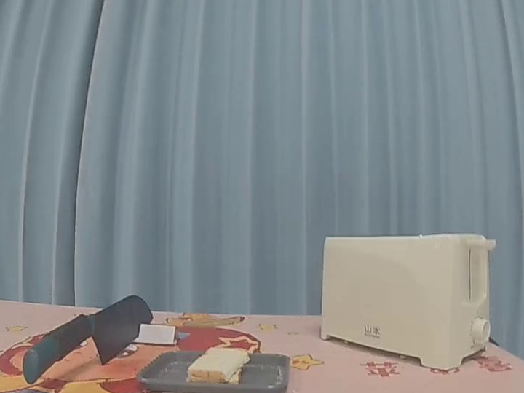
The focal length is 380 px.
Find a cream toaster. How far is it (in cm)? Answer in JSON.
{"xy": [405, 298], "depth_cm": 46.2}
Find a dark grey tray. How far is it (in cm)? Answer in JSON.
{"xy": [162, 376], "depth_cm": 37.6}
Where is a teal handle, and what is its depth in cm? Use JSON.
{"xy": [78, 338], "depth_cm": 36.6}
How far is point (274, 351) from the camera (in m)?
0.51
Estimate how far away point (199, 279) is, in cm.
126.3
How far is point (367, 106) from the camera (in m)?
1.23
